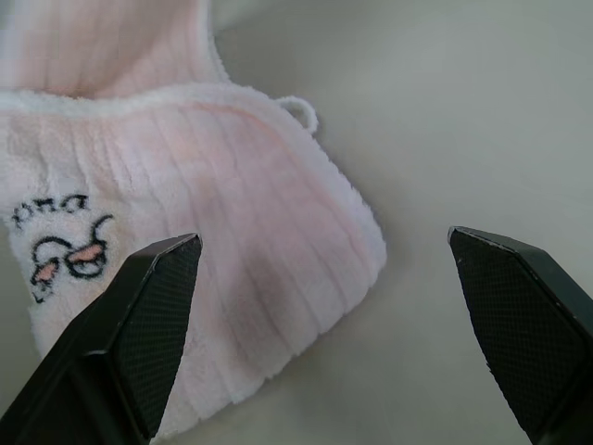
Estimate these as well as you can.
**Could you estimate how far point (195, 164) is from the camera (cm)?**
Around 14.4 centimetres.

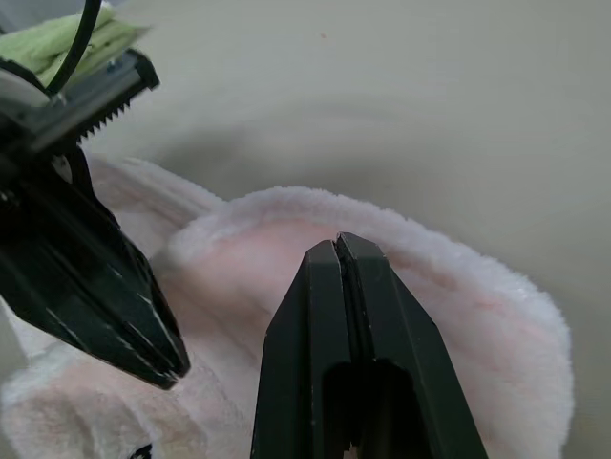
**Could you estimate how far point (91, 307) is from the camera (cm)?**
Around 9.0 centimetres.

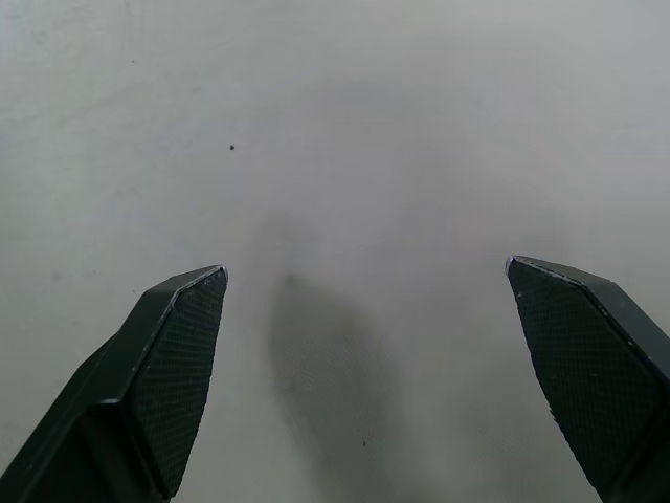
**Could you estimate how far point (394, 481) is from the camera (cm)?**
Around 9.4 centimetres.

